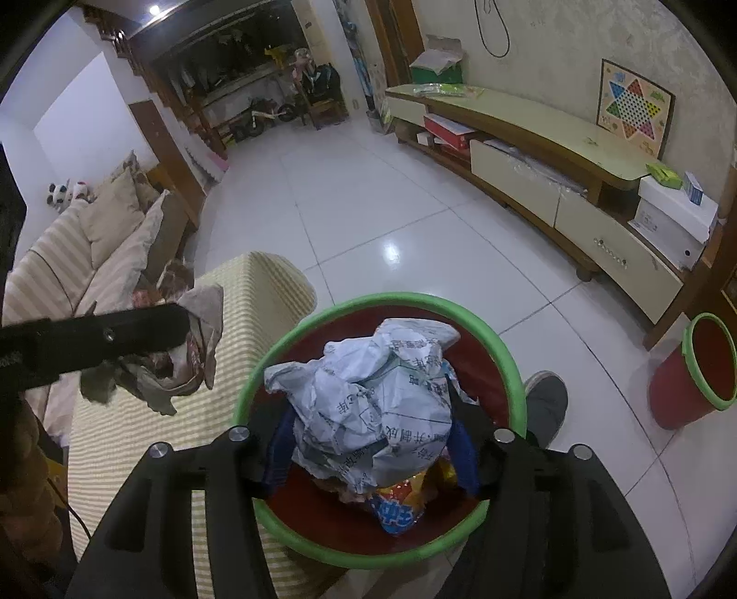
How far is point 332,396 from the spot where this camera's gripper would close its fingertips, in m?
0.04

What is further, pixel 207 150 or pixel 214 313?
pixel 207 150

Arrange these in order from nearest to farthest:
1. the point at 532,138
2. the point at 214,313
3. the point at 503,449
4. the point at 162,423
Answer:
1. the point at 503,449
2. the point at 214,313
3. the point at 162,423
4. the point at 532,138

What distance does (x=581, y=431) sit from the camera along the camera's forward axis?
497mm

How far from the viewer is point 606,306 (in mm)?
655

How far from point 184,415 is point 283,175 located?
1.95 metres

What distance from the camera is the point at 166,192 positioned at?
1.32 metres

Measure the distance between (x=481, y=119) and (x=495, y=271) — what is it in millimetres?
592

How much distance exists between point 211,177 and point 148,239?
1.71 m

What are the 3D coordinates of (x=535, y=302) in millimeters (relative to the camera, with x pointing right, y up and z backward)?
(498, 25, -744)

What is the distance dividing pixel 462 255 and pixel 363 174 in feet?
2.88

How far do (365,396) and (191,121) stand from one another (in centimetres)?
365.7

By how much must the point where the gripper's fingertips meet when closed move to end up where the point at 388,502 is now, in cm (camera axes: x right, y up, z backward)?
(1.8, -14.3, -9.3)

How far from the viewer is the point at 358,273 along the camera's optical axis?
993 mm

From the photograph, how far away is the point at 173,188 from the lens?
1.46 meters

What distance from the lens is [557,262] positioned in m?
0.80

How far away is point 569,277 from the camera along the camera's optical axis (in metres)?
0.76

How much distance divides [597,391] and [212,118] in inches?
200.51

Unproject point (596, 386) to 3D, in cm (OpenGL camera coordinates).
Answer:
(59.3, -19.9, -54.2)

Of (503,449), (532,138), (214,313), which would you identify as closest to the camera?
(503,449)

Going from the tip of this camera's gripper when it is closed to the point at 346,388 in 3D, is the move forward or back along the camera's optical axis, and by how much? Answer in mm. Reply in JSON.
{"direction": "back", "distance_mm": 41}

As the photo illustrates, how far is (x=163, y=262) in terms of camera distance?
1.11 meters

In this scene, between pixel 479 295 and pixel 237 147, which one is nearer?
pixel 479 295

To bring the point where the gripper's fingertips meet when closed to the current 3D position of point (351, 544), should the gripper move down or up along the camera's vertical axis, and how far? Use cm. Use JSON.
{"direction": "down", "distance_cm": 14.5}

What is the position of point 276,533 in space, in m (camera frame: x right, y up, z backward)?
(-0.068, -0.163, -0.152)

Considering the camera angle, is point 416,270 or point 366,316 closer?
point 366,316

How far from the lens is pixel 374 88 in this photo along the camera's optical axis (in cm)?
217.1
